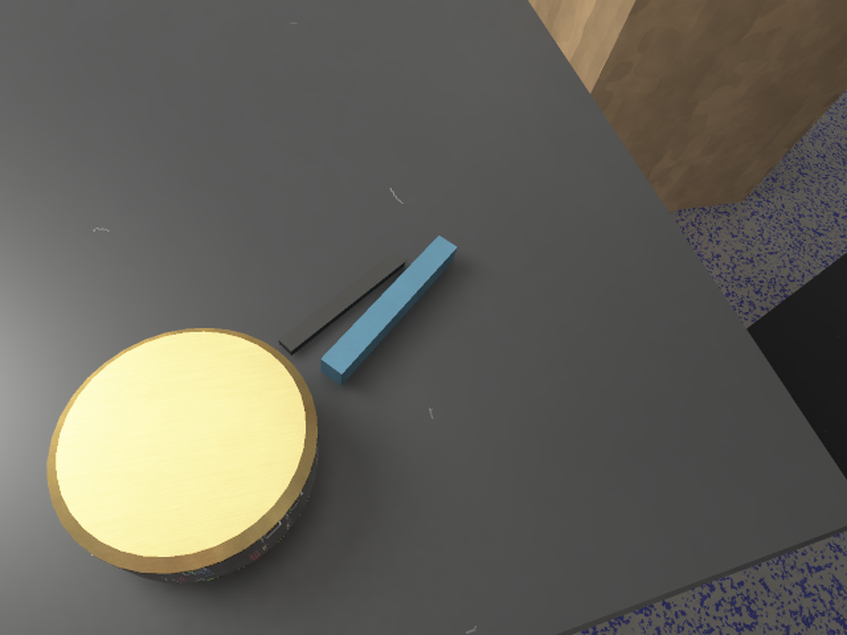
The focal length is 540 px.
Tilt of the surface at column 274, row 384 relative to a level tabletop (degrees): 0°
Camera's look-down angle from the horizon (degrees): 57°
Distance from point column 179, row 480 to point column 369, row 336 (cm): 10 cm
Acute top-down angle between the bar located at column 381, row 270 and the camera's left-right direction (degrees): 48°
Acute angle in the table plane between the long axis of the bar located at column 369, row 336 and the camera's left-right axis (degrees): 55°
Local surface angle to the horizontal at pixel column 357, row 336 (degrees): 0°
